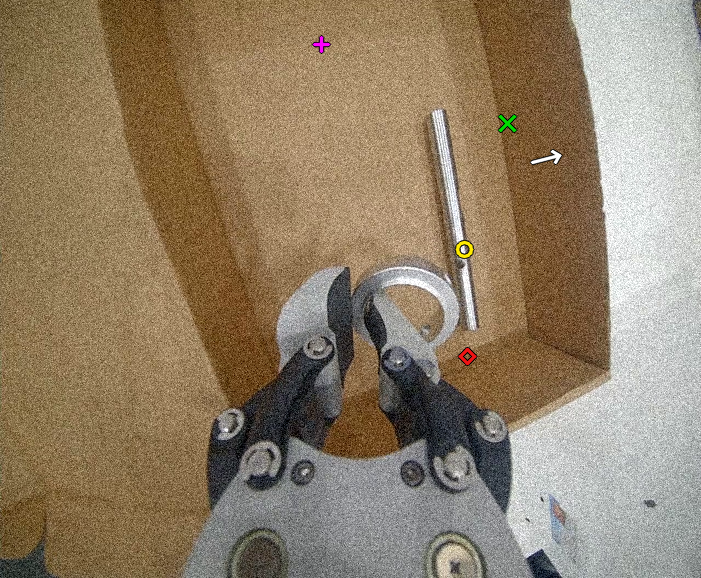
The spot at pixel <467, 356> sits 0.215m from the camera.
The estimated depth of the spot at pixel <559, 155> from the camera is 0.163m.
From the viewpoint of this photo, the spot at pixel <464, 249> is 0.194m away.
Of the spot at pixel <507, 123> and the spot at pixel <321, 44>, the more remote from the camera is the spot at pixel <507, 123>.
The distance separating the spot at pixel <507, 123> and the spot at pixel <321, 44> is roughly 0.146m.
